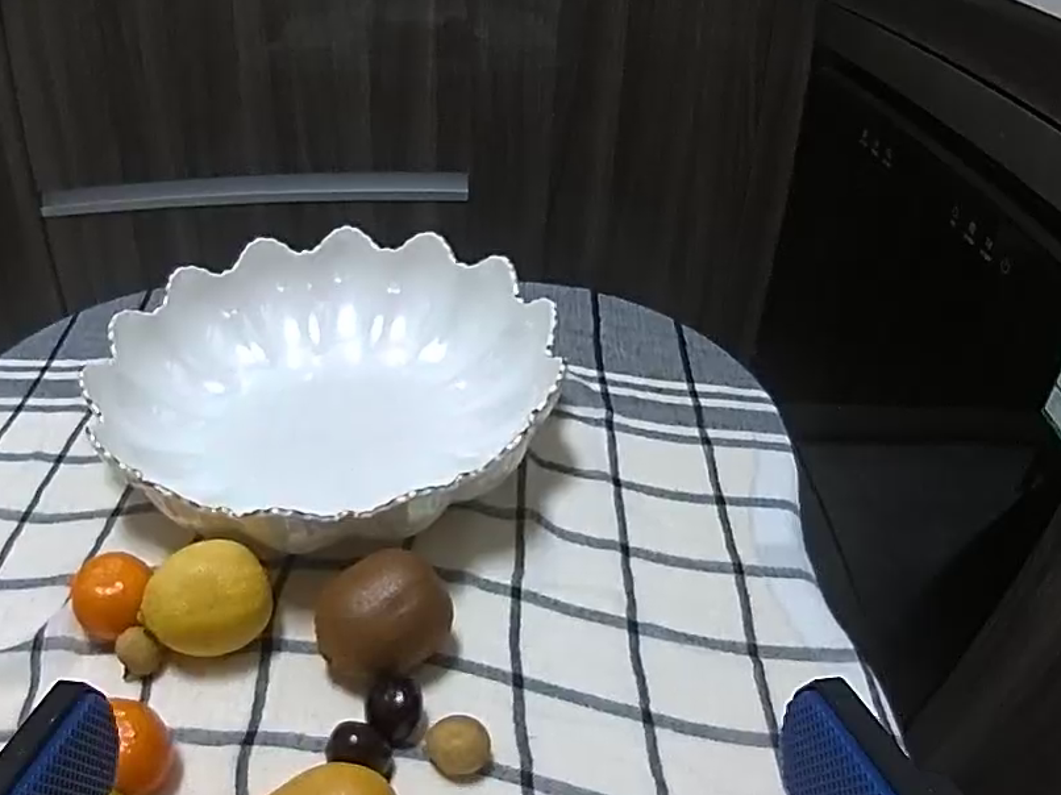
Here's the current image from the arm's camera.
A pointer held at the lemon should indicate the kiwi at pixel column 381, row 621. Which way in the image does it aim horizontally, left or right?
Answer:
right
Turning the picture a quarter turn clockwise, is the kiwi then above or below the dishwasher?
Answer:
above
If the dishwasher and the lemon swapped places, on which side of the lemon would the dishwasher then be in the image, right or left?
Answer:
left
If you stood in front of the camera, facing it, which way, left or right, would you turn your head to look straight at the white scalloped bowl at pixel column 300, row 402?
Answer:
right
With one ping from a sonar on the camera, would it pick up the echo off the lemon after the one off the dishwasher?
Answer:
no
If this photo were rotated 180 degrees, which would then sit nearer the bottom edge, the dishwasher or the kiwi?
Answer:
the dishwasher
